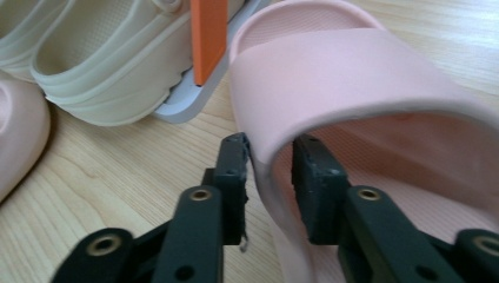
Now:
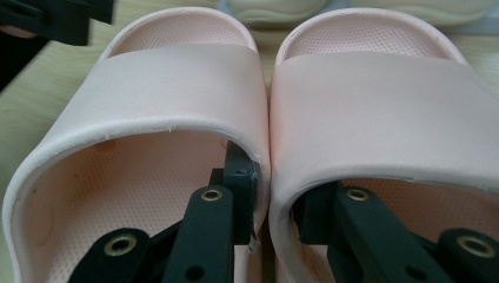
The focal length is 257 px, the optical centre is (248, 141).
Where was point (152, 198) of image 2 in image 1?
out of view
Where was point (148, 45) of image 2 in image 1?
out of view
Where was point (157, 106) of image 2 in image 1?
out of view
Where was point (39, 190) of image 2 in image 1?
out of view
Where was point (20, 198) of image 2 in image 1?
out of view
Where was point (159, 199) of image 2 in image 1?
out of view
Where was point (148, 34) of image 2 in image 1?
out of view
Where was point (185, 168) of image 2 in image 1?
out of view
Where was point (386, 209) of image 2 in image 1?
on the gripper
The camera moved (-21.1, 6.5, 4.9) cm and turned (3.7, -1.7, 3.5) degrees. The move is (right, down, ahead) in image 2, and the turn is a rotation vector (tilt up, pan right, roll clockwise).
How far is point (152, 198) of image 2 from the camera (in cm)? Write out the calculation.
Same point in image 1: out of view, so can't triangulate
Depth by eye ~ 16.2 cm
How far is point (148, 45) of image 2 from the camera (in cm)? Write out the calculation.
Same point in image 1: out of view, so can't triangulate
Depth by eye ~ 17.4 cm
